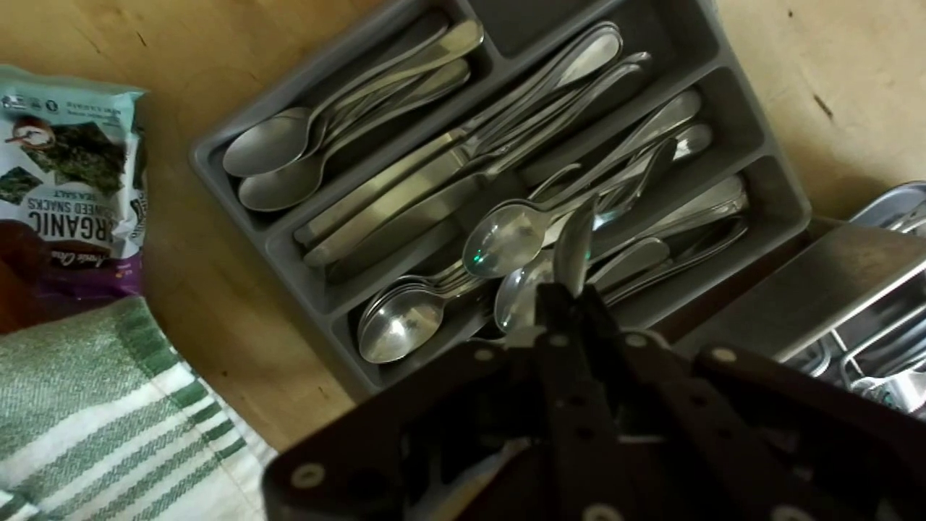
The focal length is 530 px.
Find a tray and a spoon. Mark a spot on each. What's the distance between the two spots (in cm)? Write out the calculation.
Tray: pixel (670, 27), depth: about 33.5 cm
Spoon: pixel (275, 190), depth: about 33.1 cm
Gap in the image plane: about 26.9 cm
Depth gap = 33.5 - 33.1 = 0.4 cm
Total distance = sqrt(gap in the image plane^2 + depth gap^2) = sqrt(26.9^2 + 0.4^2) = 26.9 cm
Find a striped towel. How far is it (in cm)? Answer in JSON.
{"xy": [130, 447], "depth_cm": 24.3}
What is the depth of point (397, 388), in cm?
10.8
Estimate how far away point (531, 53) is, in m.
0.309
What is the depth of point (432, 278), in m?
0.367
